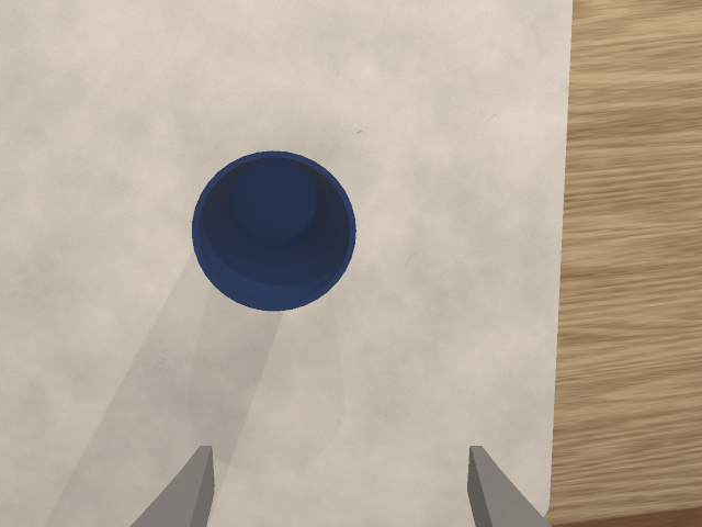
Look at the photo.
What is the distance between the camera and the cup at (273, 231)?
483 mm
Tell me the distance from the viewpoint to pixel (150, 367).
502 mm
Pixel (95, 511) — depth?
523 mm
Is pixel (646, 85) less than 930 mm from the camera? Yes or no?
Yes
Give me the range from the camera to pixel (168, 43).
455 mm
Range to pixel (663, 14)?
476 mm
distance camera pixel (439, 389)
523 mm
